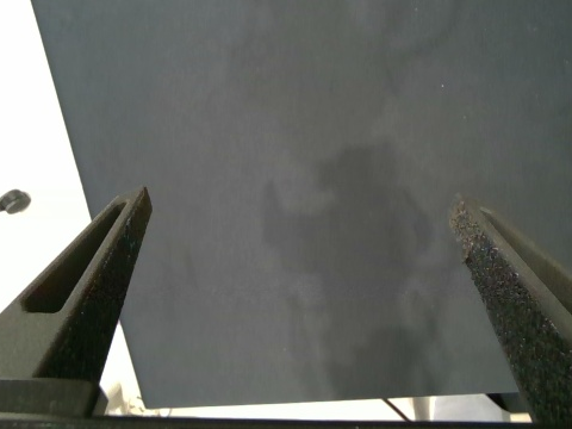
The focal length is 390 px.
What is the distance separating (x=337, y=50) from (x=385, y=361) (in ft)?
0.852

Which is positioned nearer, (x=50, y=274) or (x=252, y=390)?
(x=50, y=274)

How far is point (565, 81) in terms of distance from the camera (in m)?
0.276

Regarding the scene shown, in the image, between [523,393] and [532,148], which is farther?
[532,148]

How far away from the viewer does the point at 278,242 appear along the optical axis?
33.4 cm

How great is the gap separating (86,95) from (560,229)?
403 mm

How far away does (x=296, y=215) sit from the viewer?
327 mm

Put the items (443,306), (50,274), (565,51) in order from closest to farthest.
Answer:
(50,274), (565,51), (443,306)

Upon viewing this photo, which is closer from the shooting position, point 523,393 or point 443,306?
point 523,393

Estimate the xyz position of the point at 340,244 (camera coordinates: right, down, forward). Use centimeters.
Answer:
(4.5, 2.5, 32.6)

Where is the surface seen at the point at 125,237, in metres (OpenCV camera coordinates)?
(-0.042, 0.006, 0.100)

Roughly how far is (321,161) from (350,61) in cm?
7.9

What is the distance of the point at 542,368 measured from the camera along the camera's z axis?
0.274ft

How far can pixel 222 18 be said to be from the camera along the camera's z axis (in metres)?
0.307

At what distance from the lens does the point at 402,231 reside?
0.314 meters

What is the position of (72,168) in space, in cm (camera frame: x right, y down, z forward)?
(-20.5, -4.4, 36.0)

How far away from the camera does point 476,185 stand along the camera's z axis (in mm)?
299

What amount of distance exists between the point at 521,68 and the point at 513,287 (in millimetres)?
248

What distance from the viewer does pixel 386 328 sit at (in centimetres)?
33.2

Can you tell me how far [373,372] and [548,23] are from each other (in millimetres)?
297

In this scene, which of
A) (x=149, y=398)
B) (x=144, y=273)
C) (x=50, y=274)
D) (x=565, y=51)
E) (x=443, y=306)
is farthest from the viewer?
(x=149, y=398)

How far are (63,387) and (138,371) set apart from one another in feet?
1.213

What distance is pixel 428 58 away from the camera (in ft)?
0.945
